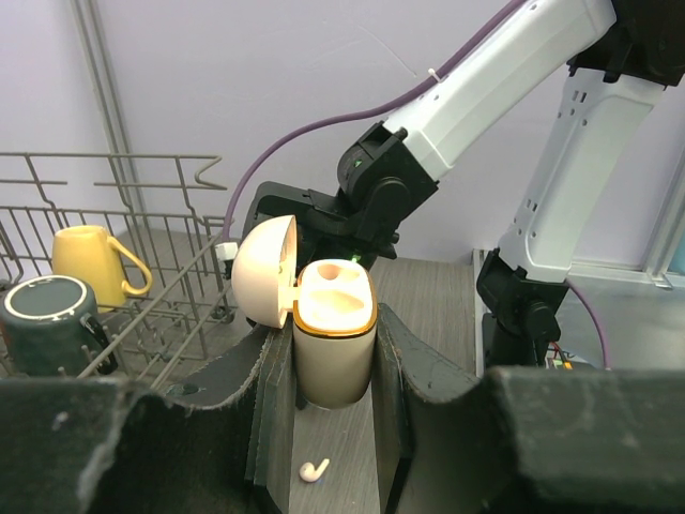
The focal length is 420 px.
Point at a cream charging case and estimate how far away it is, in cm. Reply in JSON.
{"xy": [332, 302], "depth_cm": 11.3}
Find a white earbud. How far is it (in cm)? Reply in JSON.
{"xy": [310, 473], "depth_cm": 38.7}
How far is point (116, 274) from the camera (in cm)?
54.7
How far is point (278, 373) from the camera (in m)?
0.089
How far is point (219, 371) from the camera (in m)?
0.084
